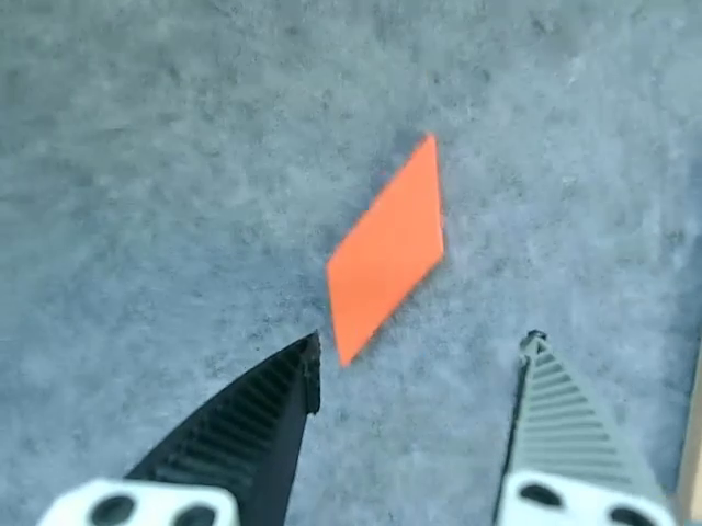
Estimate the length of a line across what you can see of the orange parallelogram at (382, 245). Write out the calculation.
Physical size: about 2.6 cm
Edge pixels: (356, 224), (423, 278)
Apparent size = sqrt((423 - 356)^2 + (278 - 224)^2) = 86 px
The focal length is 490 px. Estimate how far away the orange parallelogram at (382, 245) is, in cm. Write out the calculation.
Depth = focal length * physical size / apparent size = 490 * 2.6 / 86 = 14.8 cm
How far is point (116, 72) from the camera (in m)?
0.15
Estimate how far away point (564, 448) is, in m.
0.08
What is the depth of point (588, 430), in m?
0.09
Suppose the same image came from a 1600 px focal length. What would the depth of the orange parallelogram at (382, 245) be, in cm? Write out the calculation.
Depth = focal length * physical size / apparent size = 1600 * 2.6 / 86 = 48.4 cm
